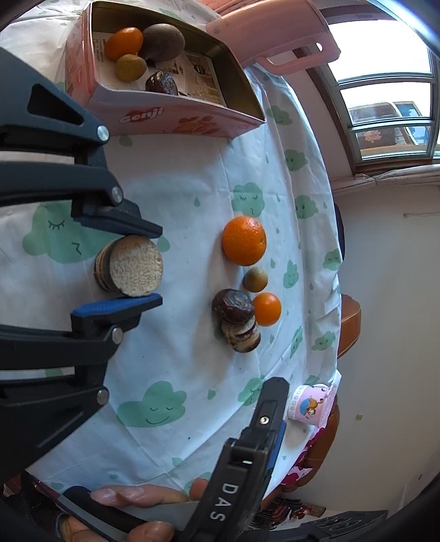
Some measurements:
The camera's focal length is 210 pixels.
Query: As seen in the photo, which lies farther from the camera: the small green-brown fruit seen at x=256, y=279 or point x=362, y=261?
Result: point x=362, y=261
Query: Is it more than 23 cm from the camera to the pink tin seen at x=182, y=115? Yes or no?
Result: no
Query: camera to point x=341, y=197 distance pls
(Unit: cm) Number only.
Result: 203.2
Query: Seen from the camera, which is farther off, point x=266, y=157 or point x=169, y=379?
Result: point x=266, y=157
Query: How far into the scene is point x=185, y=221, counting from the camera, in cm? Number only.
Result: 16.7
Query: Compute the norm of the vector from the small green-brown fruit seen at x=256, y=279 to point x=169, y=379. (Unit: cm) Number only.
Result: 12.9
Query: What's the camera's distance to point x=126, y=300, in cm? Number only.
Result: 9.7
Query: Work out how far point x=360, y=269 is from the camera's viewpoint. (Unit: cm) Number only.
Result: 193.3
